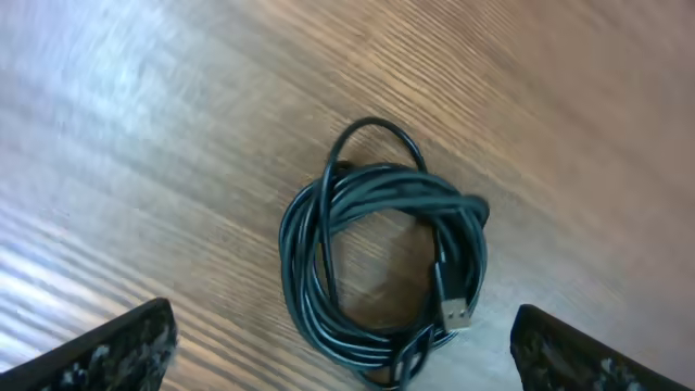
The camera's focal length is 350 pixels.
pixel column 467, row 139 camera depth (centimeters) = 17.8
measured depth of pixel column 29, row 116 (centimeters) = 13.7
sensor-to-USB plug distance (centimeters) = 15.1
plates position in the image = not in frame
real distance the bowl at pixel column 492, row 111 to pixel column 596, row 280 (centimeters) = not in view
